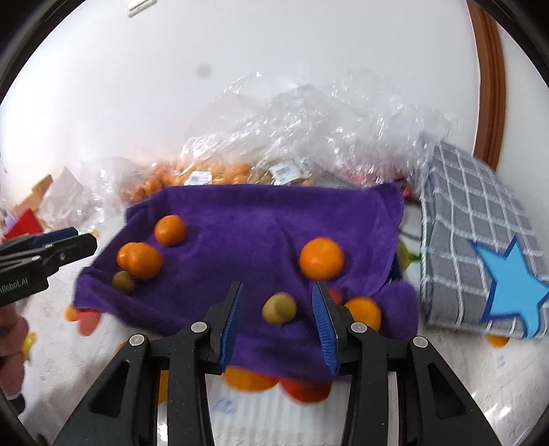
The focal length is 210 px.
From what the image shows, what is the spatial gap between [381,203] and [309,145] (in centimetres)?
15.0

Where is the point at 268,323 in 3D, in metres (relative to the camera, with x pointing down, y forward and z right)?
(0.071, 0.158, -0.008)

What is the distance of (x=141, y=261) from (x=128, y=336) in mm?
80

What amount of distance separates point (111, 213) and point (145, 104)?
272 mm

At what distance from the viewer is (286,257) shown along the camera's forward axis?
20.3 cm

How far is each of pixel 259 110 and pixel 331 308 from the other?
362 mm

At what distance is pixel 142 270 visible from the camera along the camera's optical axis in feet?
0.608

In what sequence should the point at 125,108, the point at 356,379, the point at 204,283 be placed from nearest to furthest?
the point at 356,379 < the point at 204,283 < the point at 125,108

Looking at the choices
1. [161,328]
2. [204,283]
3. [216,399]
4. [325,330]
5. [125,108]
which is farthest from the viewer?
[125,108]

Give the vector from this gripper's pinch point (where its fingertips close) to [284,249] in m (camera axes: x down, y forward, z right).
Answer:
(-0.020, 0.085, 0.005)

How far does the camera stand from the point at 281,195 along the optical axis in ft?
0.902

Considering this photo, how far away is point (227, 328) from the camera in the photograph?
0.076 metres

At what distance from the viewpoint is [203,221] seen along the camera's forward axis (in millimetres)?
283

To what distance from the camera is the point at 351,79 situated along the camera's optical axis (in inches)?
7.45

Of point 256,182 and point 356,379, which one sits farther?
point 256,182

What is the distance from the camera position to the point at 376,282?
0.162 meters

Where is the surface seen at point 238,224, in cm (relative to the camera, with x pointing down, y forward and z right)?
(-1.2, 27.0, -5.1)

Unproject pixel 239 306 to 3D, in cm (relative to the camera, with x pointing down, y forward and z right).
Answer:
(3.5, 9.6, -1.9)

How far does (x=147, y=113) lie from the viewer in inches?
14.73

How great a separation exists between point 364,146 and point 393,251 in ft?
0.578

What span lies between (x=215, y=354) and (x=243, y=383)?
9.2cm

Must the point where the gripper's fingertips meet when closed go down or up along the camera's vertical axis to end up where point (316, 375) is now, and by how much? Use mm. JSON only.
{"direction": "down", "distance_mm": 56}

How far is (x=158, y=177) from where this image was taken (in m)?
0.383

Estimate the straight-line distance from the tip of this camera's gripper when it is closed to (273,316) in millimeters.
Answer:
35

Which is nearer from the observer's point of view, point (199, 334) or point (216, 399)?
point (199, 334)

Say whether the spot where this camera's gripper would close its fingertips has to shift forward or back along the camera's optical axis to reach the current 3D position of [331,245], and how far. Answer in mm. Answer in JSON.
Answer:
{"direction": "forward", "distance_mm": 55}

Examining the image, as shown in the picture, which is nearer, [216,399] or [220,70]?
[216,399]
